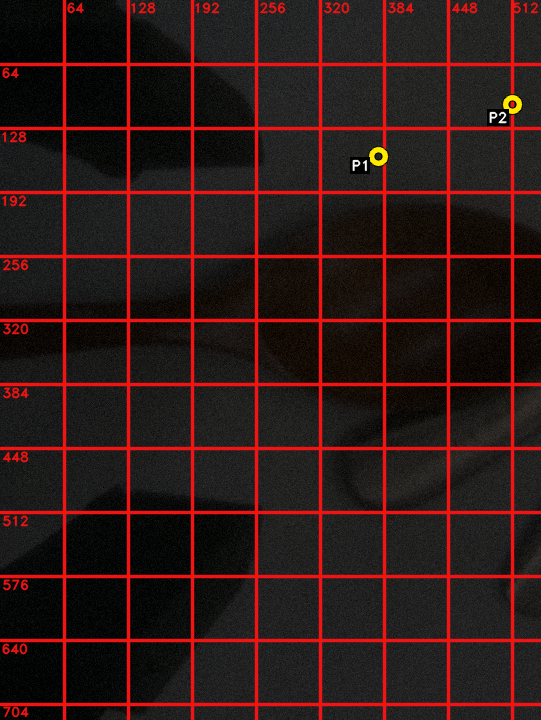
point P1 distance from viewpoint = 14.2 centimeters
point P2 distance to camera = 14.5 centimeters
